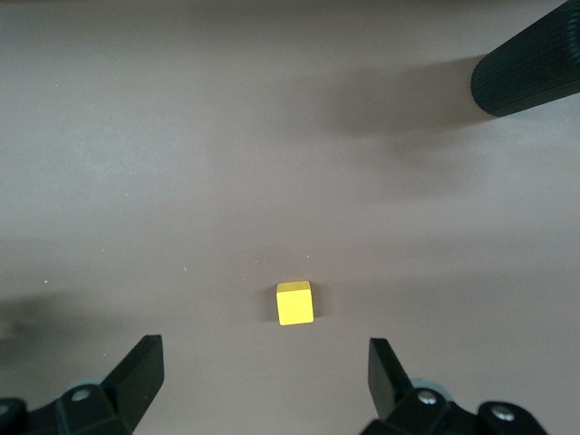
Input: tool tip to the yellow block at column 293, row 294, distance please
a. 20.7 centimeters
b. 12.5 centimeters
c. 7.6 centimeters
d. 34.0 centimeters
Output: d
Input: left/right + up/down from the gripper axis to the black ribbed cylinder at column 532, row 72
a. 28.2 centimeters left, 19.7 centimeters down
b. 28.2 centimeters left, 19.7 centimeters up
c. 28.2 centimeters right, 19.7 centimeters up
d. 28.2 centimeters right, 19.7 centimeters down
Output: c
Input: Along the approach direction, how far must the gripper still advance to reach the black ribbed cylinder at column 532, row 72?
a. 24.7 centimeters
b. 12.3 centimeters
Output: a
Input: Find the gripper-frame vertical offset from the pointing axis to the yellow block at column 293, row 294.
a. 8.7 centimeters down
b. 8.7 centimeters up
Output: a
